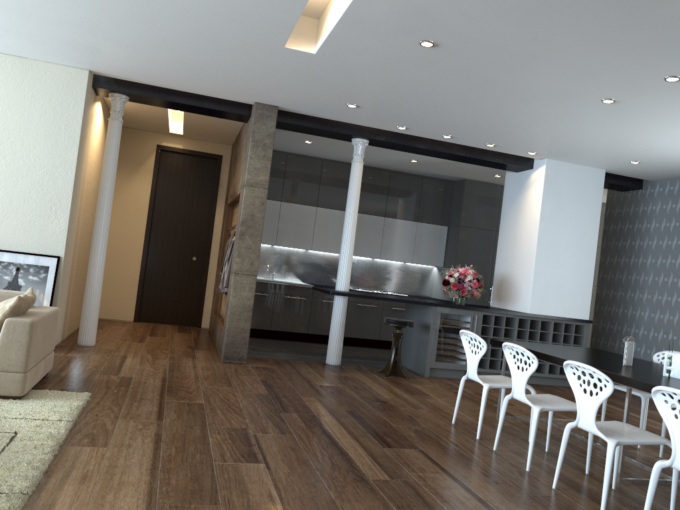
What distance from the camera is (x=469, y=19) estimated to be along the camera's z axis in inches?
157

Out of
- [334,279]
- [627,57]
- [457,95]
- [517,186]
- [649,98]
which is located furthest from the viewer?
[334,279]

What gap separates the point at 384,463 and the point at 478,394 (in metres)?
3.14

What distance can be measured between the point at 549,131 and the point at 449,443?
3748mm

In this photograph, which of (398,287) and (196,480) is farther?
(398,287)

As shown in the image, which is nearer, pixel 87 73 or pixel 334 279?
pixel 87 73

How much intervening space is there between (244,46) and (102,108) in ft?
10.9

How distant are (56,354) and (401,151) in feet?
16.9

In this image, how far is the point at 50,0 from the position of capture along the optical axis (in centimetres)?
455

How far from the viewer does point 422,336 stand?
7621mm

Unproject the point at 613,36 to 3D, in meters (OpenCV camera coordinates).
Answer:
(1.85, -1.48, 3.99)

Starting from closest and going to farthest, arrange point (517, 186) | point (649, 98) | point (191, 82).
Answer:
point (649, 98) → point (191, 82) → point (517, 186)

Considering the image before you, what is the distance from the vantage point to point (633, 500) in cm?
368

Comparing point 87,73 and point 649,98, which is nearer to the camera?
point 649,98

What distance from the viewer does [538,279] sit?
7.77 metres

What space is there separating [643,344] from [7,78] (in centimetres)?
849

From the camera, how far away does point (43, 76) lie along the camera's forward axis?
6.16 metres

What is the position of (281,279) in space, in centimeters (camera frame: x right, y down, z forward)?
(-98, 41, 994)

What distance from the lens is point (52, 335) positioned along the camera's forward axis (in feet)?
16.0

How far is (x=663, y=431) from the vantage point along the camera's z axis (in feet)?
15.8

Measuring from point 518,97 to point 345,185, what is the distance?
15.2 feet

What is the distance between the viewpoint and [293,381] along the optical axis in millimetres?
6088

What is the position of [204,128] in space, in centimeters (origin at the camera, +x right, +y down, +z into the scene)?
(-196, -183, 853)
